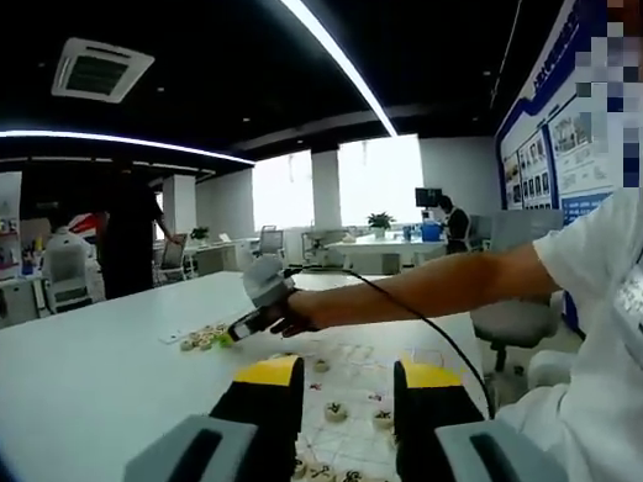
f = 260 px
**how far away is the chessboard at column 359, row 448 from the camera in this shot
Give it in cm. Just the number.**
20

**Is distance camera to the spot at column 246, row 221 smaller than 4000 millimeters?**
No

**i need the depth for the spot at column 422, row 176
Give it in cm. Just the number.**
452

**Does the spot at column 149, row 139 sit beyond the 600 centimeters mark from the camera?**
No

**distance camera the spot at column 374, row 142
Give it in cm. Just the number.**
487

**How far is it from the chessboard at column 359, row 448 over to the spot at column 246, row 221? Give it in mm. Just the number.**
6217

